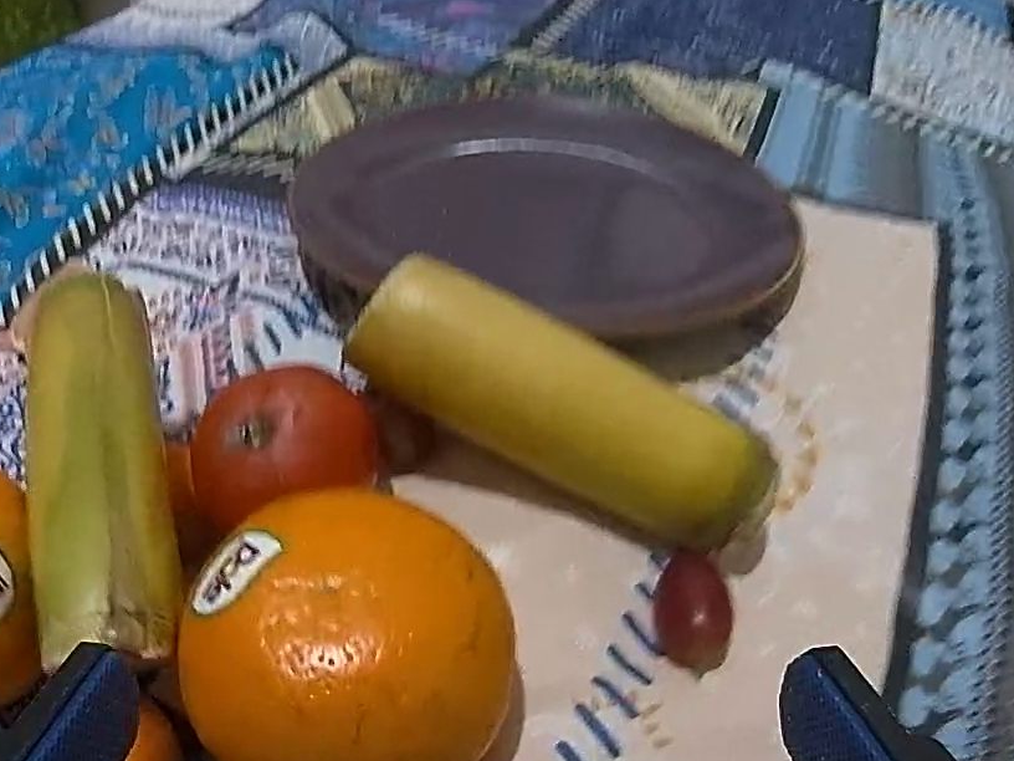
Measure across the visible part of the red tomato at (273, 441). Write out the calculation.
True span ≈ 4.7 cm
Edges: (190, 469), (371, 410)
Span in pixels = √((371 − 190)² + (469 − 410)²) = 190 px
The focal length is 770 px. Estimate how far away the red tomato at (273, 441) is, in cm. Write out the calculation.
Distance = focal length × true span / span in pixels = 770 × 4.7 / 190 = 19.0 cm
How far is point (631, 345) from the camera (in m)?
0.24
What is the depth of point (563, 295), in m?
0.25
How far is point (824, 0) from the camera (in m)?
0.43
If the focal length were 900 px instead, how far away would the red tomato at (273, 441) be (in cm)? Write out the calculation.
Distance = focal length × true span / span in pixels = 900 × 4.7 / 190 = 22.3 cm
